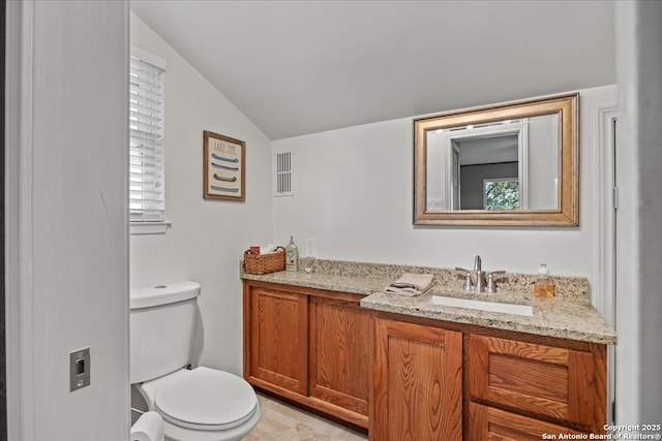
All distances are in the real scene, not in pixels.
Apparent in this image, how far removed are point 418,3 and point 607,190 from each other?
4.20ft

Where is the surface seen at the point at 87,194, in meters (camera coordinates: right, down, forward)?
(-0.38, -0.04, 0.54)

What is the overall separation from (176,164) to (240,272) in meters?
0.86

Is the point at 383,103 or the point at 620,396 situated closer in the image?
the point at 620,396

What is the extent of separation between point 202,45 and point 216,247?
1.25 metres

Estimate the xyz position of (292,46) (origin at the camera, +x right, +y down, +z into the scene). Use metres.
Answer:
(-0.22, -0.98, 1.95)

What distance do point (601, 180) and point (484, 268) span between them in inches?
28.1

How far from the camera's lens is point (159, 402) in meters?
1.53

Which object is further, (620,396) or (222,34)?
(222,34)

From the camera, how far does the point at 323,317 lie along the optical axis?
2.12 m

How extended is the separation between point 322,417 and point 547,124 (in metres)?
2.15

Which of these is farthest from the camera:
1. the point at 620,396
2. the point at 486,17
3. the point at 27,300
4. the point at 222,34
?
the point at 222,34

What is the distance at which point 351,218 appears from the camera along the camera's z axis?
8.05 feet

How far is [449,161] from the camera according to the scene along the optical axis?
6.97 ft

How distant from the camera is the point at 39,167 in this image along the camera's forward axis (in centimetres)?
49

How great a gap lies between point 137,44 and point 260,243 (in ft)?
4.88

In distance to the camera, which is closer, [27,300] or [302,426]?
[27,300]

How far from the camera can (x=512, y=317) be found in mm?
1424

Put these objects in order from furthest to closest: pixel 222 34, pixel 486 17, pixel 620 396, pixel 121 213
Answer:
pixel 222 34 → pixel 486 17 → pixel 121 213 → pixel 620 396

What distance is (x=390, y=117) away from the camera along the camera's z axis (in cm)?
227

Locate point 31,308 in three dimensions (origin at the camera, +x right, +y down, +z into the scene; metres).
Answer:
(-0.42, 0.12, 0.48)

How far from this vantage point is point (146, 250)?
1.93 m

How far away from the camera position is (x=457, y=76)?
188 centimetres
